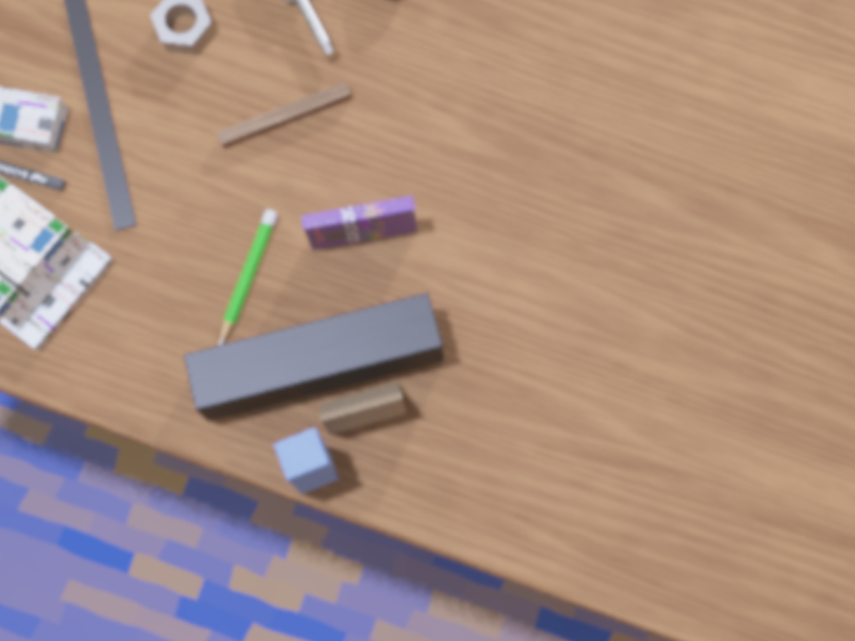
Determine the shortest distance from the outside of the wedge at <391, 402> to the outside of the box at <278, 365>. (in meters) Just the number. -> 0.007
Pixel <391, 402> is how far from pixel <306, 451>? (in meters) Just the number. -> 0.069
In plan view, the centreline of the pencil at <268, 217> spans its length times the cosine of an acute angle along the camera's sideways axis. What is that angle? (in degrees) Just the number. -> 71
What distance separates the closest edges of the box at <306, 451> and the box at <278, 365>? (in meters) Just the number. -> 0.038
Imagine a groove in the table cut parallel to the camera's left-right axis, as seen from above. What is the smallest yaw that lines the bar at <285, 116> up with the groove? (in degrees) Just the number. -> 22
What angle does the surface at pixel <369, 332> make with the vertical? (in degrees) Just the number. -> 90
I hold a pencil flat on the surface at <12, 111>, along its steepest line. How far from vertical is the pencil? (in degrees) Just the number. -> 90
